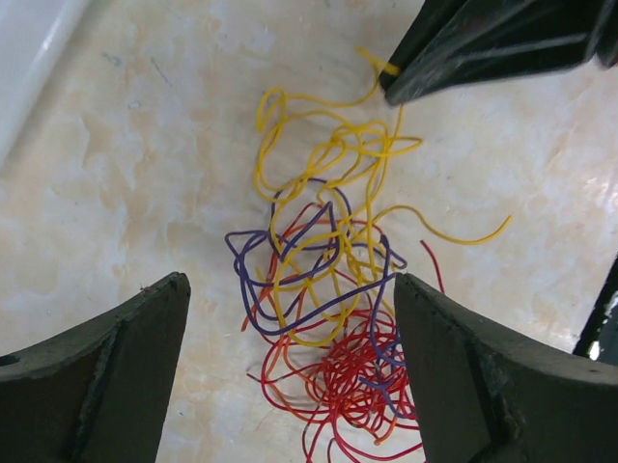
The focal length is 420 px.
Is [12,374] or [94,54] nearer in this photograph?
[12,374]

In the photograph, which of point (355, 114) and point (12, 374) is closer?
point (12, 374)

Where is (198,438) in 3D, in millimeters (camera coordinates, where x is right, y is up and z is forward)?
(-63, -117, 232)

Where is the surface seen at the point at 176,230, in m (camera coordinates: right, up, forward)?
(-0.071, 0.001, 0.220)

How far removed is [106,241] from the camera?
0.215m

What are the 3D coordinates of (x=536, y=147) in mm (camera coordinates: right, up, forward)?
(131, 49, 246)

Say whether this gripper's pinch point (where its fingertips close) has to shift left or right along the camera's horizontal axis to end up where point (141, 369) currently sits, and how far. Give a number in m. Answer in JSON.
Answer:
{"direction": "left", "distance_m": 0.036}

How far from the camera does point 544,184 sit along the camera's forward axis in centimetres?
24.9

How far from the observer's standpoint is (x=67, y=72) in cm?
20.5

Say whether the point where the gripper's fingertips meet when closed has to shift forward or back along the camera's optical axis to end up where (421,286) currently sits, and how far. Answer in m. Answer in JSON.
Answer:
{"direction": "back", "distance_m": 0.020}

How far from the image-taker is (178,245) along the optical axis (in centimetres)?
22.1

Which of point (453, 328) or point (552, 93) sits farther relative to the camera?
point (552, 93)

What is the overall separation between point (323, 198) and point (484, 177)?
9.5cm

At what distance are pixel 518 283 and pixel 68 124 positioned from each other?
0.266 meters

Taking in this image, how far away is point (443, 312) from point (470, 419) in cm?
2.6

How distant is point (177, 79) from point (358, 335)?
170 millimetres

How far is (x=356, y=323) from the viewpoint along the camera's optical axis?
238 mm

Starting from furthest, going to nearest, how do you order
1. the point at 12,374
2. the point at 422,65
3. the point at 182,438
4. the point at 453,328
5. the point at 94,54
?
1. the point at 182,438
2. the point at 94,54
3. the point at 422,65
4. the point at 453,328
5. the point at 12,374

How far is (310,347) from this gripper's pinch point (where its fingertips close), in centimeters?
9.9

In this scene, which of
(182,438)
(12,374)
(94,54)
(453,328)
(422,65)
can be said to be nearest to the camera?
(12,374)

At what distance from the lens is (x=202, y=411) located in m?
0.231

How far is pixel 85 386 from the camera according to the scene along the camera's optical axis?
2.97 inches

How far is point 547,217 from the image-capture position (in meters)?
0.251

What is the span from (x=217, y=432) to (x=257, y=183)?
14.2cm

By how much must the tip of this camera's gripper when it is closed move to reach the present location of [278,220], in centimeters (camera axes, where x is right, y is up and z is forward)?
(-1.0, 2.5, 7.9)

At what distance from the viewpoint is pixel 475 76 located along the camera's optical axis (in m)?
0.186

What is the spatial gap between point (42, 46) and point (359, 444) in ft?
0.861
